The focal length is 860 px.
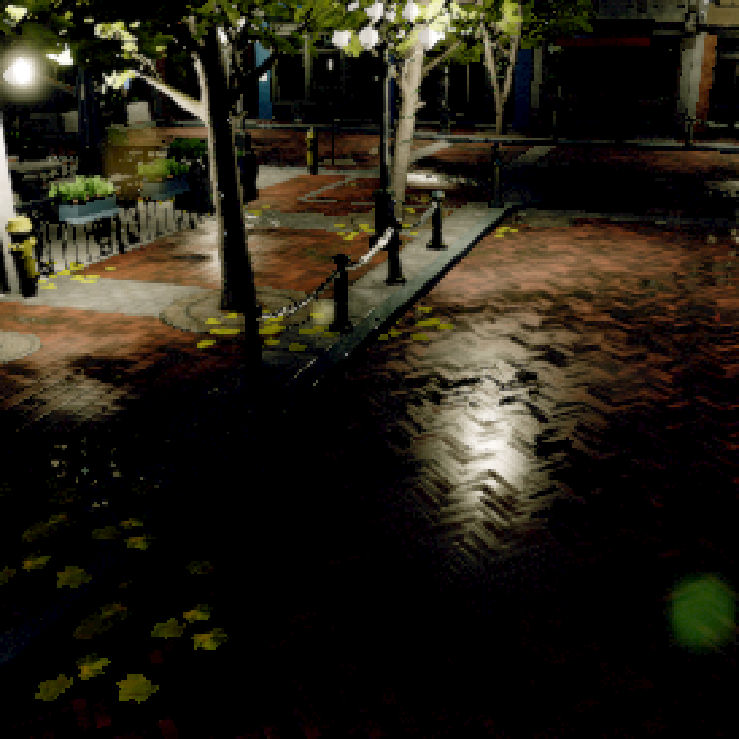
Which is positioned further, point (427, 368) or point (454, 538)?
point (427, 368)

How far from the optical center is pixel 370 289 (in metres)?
10.9

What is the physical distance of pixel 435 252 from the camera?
42.0 ft

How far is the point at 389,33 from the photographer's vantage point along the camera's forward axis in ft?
39.4

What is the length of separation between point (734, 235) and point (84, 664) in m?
13.0

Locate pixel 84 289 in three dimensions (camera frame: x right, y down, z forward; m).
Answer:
(-3.56, -1.01, 11.07)

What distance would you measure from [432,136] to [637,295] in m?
18.2

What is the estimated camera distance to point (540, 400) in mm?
7889

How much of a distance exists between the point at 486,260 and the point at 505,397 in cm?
532

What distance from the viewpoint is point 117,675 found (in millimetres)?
4570

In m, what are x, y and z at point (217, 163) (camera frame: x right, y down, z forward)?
(-1.63, -2.25, 9.49)

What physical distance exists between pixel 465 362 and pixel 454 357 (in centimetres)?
19

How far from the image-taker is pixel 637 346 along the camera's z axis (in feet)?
30.3

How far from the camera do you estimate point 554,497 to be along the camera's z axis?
6.21m

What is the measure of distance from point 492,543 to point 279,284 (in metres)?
6.38

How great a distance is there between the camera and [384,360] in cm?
895

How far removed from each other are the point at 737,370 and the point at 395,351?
349cm

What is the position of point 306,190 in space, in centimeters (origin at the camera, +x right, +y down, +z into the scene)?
(-128, -378, 1826)

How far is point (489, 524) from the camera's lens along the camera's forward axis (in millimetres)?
5882
